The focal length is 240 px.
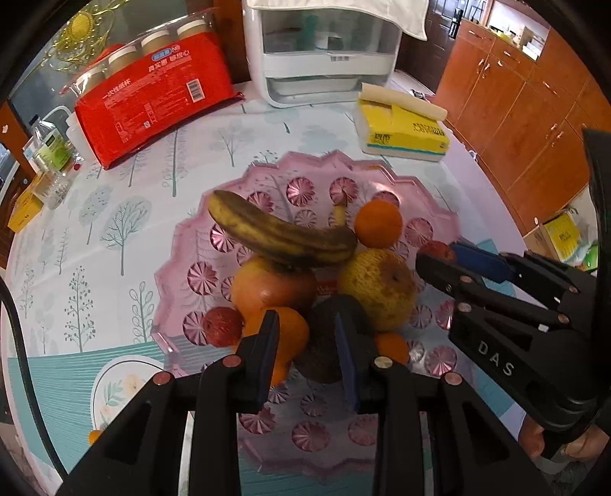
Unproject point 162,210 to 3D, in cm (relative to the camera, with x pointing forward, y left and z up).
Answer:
(26.4, 18.5, 6.3)

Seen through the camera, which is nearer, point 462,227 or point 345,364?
point 345,364

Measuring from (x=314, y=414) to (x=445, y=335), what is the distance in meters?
0.128

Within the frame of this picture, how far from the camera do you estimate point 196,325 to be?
16.7 cm

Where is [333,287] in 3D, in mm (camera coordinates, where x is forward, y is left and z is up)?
(212, -27, -26)

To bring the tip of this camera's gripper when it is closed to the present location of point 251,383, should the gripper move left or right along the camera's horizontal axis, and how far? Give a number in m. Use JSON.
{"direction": "left", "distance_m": 0.018}

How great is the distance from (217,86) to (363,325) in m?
0.429

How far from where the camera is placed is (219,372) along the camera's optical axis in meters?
0.070

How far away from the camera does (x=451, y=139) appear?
0.344 m

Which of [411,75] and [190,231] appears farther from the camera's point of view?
[411,75]

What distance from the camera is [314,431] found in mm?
140

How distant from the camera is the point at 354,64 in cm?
27.3

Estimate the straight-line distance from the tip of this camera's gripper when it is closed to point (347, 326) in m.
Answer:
0.035

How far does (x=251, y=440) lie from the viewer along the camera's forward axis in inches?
4.76

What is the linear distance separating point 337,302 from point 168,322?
12.3cm

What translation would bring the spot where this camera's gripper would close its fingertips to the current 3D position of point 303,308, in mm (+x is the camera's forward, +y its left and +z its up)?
(42, 0, -2)

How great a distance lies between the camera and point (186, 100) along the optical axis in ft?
0.966

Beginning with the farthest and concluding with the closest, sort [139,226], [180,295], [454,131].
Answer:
1. [454,131]
2. [139,226]
3. [180,295]

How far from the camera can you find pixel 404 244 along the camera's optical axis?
21.5cm

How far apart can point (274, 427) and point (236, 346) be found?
0.226ft

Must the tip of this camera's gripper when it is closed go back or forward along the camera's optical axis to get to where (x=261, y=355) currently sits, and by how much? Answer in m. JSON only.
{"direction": "back", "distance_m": 0.048}

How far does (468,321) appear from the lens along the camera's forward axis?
0.242 feet

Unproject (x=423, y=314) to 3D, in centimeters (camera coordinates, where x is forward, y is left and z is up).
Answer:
(19.2, -11.0, -5.2)

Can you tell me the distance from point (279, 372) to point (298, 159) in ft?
0.603

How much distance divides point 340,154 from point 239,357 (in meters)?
0.197

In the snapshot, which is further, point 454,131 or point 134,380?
point 454,131

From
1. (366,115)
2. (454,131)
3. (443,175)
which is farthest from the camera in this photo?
(454,131)
